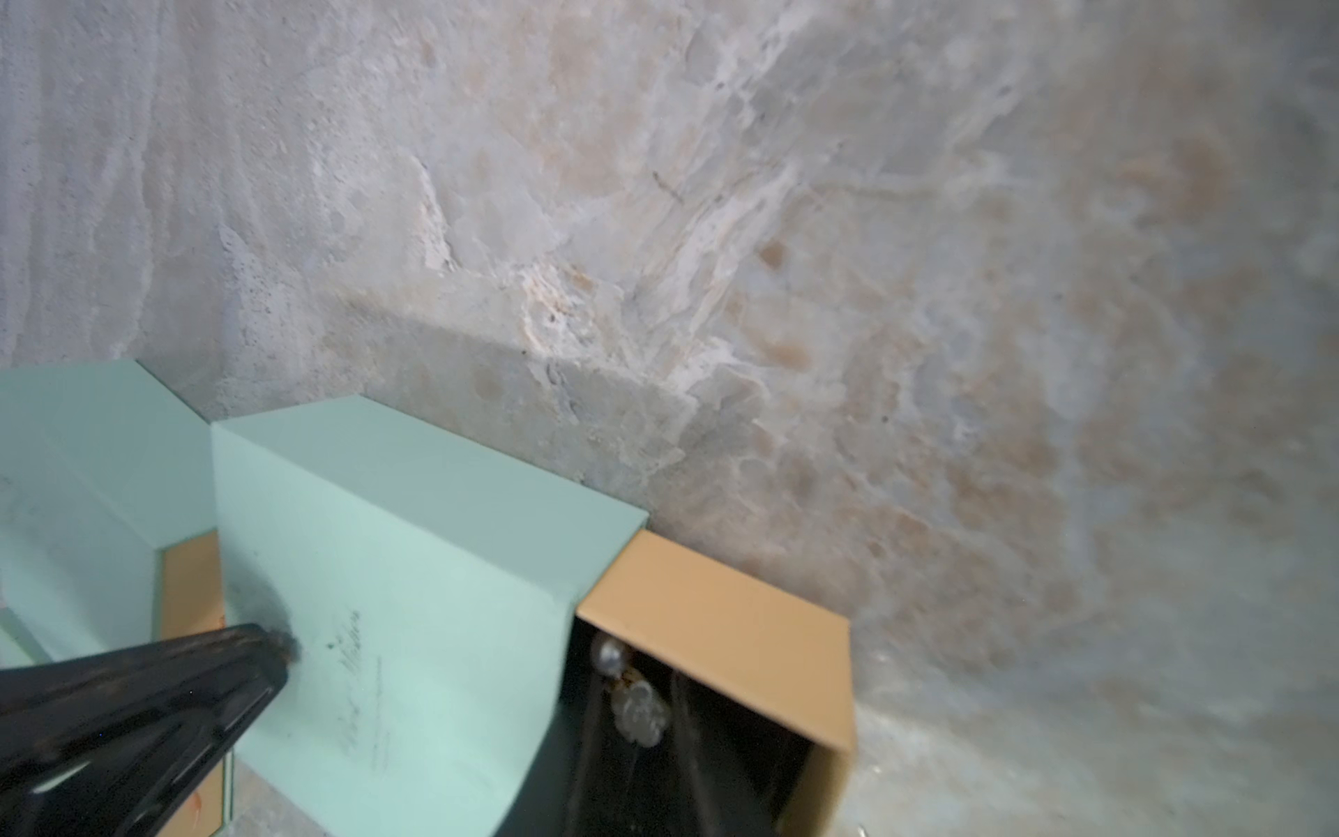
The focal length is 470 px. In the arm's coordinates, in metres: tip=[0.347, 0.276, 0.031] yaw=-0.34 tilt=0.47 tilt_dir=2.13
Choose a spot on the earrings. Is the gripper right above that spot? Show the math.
Earrings: pixel (638, 706)
Spot straight below the gripper: (643, 686)
Offset right in the picture ≈ 0.002 m
Offset up in the picture ≈ 0.001 m
Picture right, in the arm's axes = (cos(yaw), sin(yaw)) = (cos(-0.34), sin(-0.34)) = (0.943, -0.333)
Picture up, in the arm's axes = (-sin(yaw), cos(yaw)) = (0.333, 0.943)
Move = offset right × picture right + offset up × picture up = 0.002 × (0.943, -0.333) + 0.001 × (0.333, 0.943) = (0.002, 0.000) m
Goal = tip + move = (0.347, 0.276) + (0.002, 0.000) = (0.349, 0.276) m
Distance to move = √(0.002² + 0.000²) = 0.002 m
Lined up (within 0.02 m)? 0.002 < 0.02, so yes
